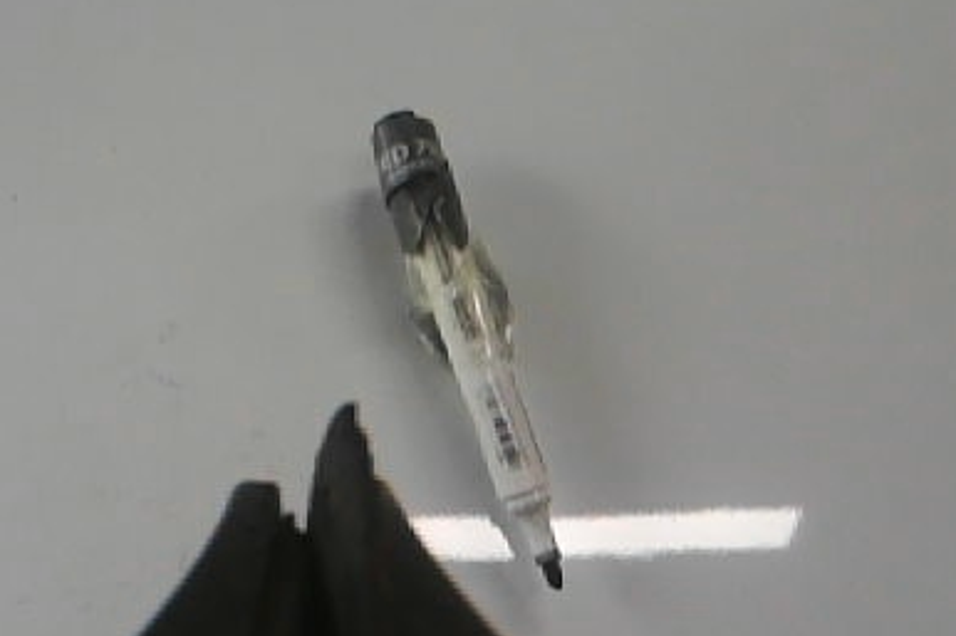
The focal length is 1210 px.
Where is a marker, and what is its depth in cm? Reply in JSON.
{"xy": [459, 305], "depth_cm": 34.0}
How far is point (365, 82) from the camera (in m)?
0.380
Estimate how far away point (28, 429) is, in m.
0.352
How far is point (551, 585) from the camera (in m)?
0.338
